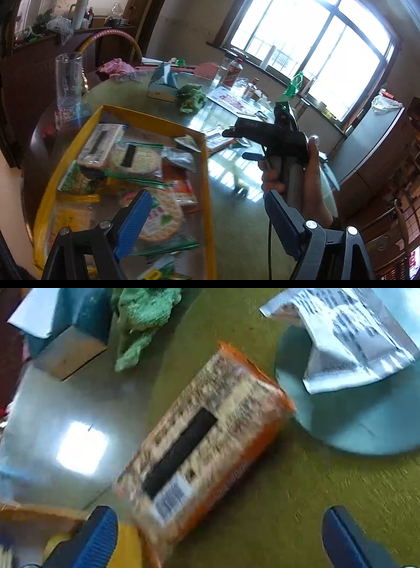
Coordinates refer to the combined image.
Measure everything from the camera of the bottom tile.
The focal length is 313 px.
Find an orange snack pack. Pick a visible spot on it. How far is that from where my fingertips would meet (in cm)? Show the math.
Where the fingertips would meet: pixel (220, 515), depth ~ 12.9 cm
Orange snack pack: pixel (206, 445), depth ~ 16.4 cm
Forward = object depth - fingertip depth = 16.4 - 12.9 = 3.5 cm
Right of the fingertips ~ -0.7 cm
Down from the fingertips ~ -2.8 cm
Total distance = sqrt(forward**2 + right**2 + down**2) = sqrt(3.5**2 + (-0.7)**2 + (-2.8)**2) = 4.5 cm
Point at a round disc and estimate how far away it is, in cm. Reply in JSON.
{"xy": [414, 420], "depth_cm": 13.6}
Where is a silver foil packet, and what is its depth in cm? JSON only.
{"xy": [343, 334], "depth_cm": 15.4}
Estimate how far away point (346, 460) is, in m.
0.150
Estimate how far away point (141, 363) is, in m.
0.259
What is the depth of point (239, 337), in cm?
21.4
